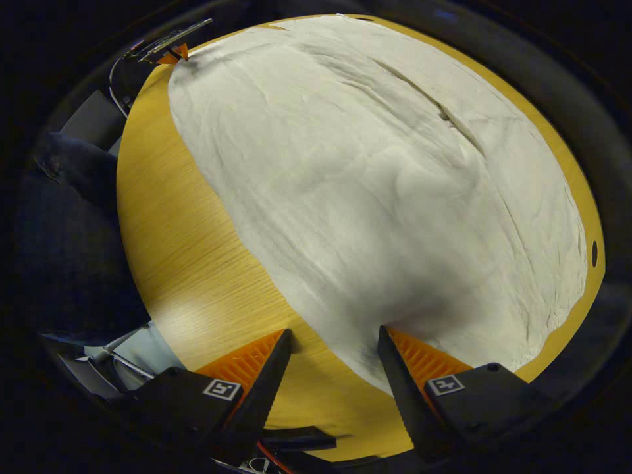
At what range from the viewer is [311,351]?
0.434 ft

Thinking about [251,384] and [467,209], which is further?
[467,209]

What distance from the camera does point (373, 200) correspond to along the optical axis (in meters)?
0.13

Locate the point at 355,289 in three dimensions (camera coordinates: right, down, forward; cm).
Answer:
(2.4, 3.8, 12.6)

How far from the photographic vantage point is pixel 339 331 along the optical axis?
129 millimetres

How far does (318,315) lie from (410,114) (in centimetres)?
18.6

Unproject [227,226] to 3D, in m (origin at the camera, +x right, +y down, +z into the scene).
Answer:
(-0.063, -0.009, 0.141)

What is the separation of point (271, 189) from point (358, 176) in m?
0.06

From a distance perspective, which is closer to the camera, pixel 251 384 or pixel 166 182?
pixel 251 384

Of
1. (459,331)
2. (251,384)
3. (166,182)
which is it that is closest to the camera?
(251,384)

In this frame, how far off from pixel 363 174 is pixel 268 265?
93 mm

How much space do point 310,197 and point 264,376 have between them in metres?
0.12

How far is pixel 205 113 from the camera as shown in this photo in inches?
5.75

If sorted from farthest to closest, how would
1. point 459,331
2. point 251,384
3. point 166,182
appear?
point 166,182 → point 459,331 → point 251,384

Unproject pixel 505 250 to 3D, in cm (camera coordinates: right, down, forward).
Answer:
(14.5, 1.1, 11.3)

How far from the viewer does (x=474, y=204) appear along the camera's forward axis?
120mm

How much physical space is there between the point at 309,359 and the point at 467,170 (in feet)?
0.66

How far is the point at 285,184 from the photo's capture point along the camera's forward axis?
13.5cm

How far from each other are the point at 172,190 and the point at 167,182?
1.4cm

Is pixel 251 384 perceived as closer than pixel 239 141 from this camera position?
Yes

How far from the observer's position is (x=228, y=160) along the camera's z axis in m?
0.14

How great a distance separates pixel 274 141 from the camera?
0.14 meters

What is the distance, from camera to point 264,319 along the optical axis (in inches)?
5.37
